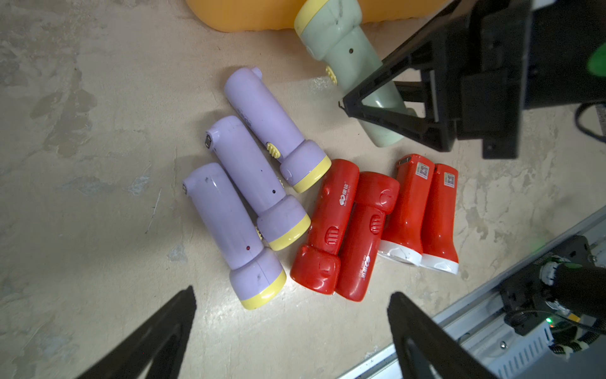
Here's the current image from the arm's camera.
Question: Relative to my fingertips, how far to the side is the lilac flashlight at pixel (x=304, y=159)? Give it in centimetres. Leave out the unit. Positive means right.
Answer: +1

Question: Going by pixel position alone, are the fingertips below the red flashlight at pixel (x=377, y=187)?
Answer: yes

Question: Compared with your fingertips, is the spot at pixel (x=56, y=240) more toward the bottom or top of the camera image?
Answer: top

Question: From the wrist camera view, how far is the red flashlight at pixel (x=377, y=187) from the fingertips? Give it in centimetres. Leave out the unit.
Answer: 15

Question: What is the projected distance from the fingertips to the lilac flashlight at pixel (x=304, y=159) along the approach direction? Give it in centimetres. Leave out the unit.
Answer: 12

